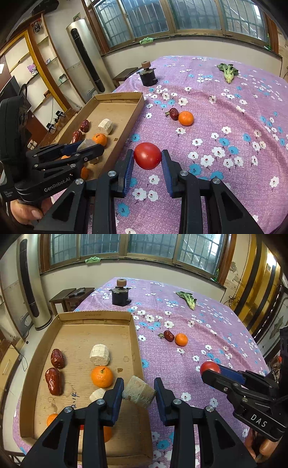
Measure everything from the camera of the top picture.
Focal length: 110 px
Say the depth of the leafy green vegetable near <228, 71>. 0.30 meters
Compared with the point at <56, 82>, is the red tomato near <147, 155> farther from the camera? no
Nearer to camera: the point at <59, 99>, or the brown knob near <146, 64>? the brown knob near <146, 64>
whether the flowered purple cloth near <234, 136> is farther from the viewer than the loose date near <174, 113> no
What is the depth value of the point at <236, 164>? 0.14 meters
